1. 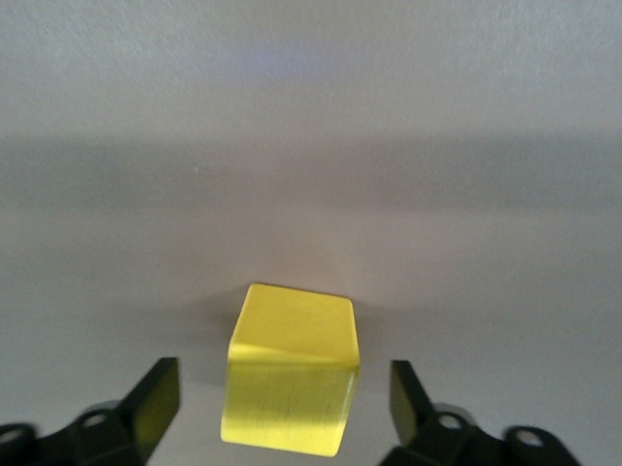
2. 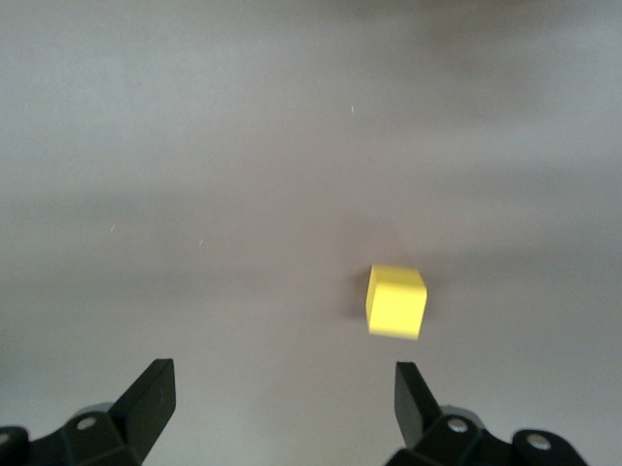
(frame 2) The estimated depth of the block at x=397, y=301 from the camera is 362 mm.
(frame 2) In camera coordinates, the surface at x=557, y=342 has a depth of 419 mm.
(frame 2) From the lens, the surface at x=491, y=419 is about 457 mm away.
